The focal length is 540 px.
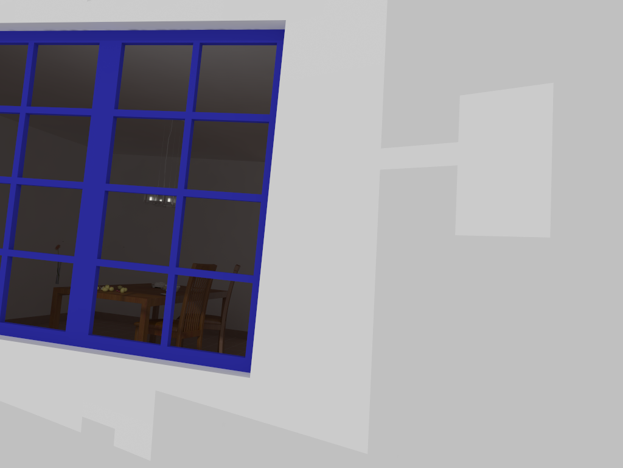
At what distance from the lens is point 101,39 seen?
2.46 m

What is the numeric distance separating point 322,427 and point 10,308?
19.6 ft

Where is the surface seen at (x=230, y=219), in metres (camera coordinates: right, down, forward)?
(-1.16, -0.20, 7.73)

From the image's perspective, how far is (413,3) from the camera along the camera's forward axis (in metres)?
2.06

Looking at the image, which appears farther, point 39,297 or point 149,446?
point 39,297

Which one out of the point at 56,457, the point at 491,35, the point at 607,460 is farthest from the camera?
the point at 56,457

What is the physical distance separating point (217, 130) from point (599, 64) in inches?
179

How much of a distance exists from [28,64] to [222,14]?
1023mm

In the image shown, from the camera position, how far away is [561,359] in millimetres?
1860

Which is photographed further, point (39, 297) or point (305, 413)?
point (39, 297)

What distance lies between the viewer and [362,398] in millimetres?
2004

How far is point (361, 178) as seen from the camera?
2.06 meters

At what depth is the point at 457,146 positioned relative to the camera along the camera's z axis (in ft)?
6.52

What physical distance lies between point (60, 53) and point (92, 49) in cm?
32

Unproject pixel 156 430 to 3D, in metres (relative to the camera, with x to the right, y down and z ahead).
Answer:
(-0.63, 0.79, 2.18)

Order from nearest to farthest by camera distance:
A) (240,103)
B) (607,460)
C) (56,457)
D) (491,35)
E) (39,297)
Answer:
(607,460)
(491,35)
(56,457)
(240,103)
(39,297)

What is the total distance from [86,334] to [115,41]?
1.32 m

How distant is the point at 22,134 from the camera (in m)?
2.53

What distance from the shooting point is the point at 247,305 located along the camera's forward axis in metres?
7.59

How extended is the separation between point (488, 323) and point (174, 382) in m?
1.24

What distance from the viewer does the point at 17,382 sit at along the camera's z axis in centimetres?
235

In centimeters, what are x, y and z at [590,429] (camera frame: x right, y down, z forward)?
(94, 66, 182)
